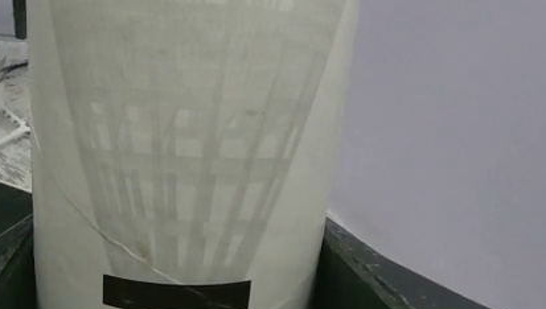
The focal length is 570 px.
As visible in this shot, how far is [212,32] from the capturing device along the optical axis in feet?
0.276

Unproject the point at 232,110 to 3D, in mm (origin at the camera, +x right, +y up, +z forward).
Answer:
(-7, 7, 89)

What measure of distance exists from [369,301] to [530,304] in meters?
0.687

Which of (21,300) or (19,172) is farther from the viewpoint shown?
(19,172)

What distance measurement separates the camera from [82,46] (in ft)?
0.278

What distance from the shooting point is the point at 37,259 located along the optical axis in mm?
105

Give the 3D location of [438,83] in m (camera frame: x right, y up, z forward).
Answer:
(0.198, 0.087, 0.743)

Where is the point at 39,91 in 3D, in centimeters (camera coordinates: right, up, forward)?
(-4.0, 1.1, 9.3)

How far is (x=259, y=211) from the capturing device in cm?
9.6

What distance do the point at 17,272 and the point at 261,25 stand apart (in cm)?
6.6

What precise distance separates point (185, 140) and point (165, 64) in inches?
0.48

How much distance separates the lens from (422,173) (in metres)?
0.765

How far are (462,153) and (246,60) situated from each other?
2.249 feet

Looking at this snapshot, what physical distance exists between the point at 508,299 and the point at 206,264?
0.702m

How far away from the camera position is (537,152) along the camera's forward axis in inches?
27.07

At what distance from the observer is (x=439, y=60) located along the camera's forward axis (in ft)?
2.422

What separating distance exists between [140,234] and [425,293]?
0.046 m

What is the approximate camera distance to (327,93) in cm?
9.9

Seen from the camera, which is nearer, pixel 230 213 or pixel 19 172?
pixel 230 213

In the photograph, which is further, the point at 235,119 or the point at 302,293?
the point at 302,293

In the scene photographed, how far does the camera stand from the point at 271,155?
0.094 meters

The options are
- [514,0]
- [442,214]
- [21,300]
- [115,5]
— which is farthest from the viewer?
[442,214]

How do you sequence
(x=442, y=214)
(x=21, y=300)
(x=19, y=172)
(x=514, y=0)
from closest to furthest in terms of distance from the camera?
(x=21, y=300), (x=19, y=172), (x=514, y=0), (x=442, y=214)
